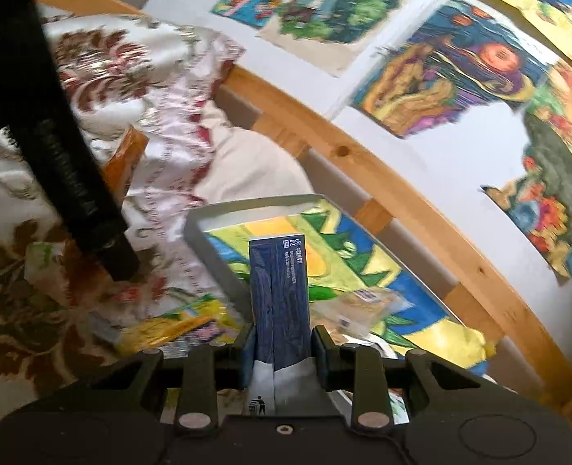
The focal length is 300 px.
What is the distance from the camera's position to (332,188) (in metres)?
0.495

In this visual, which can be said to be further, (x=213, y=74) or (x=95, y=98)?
(x=213, y=74)

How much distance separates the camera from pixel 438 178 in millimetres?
468

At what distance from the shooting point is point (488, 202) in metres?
0.429

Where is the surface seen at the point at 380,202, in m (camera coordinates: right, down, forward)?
(0.144, -0.048, 0.448)

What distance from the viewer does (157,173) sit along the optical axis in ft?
1.163

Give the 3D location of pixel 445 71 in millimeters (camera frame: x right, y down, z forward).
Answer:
(291, -305, 450)

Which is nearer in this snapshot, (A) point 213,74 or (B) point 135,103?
(B) point 135,103

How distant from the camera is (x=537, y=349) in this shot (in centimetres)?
32.2

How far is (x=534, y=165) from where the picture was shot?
0.384 m

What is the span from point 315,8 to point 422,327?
2.236ft

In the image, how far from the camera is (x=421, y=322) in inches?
14.69

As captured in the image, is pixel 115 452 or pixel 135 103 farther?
pixel 135 103

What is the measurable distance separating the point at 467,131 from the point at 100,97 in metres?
0.577

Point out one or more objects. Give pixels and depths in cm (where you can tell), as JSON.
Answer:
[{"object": "tray", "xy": [200, 227]}, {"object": "navy snack packet", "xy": [279, 296], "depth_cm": 13.3}]

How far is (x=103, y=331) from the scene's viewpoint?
172mm

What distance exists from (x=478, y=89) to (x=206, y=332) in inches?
22.39

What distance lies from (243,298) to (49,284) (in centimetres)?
16.4
